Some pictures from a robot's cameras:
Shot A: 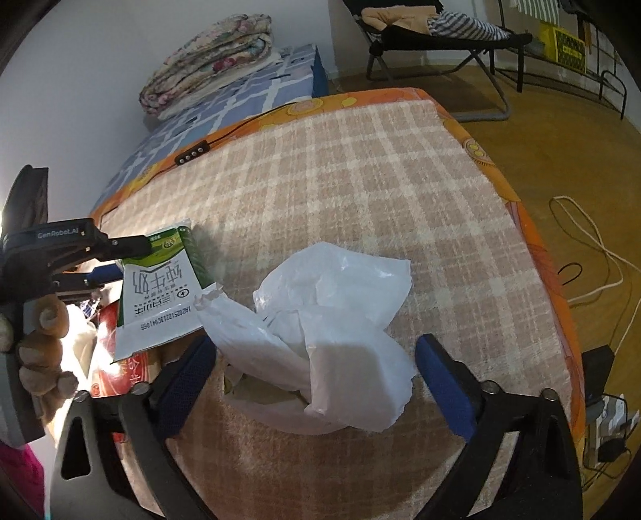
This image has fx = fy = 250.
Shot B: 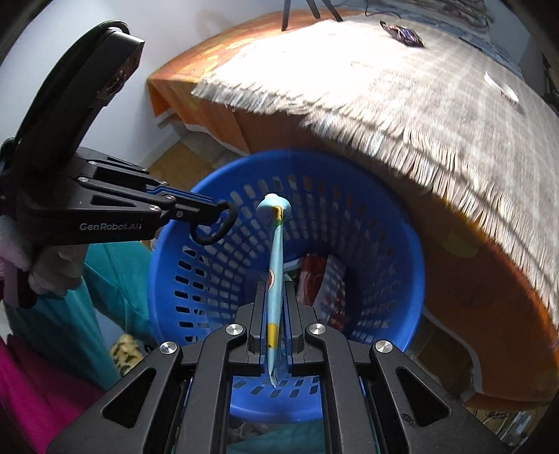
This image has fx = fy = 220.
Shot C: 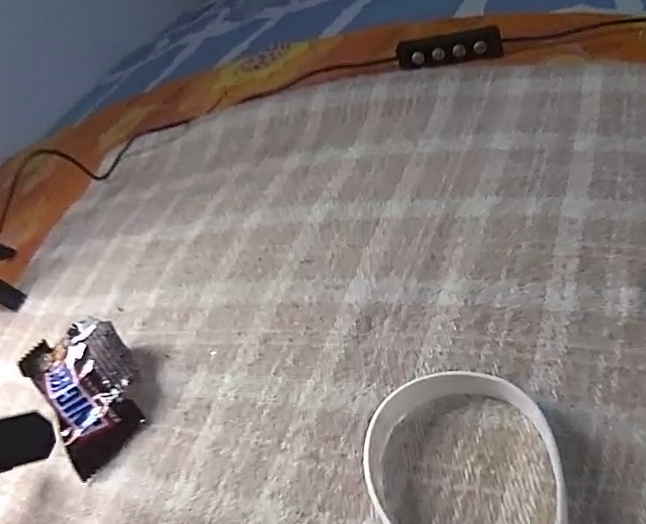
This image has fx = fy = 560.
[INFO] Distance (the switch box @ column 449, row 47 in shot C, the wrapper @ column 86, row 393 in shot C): 12 inches
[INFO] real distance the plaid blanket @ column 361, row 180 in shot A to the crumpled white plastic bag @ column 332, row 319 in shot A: 6 inches
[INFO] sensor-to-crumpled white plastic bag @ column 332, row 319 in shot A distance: 4 inches
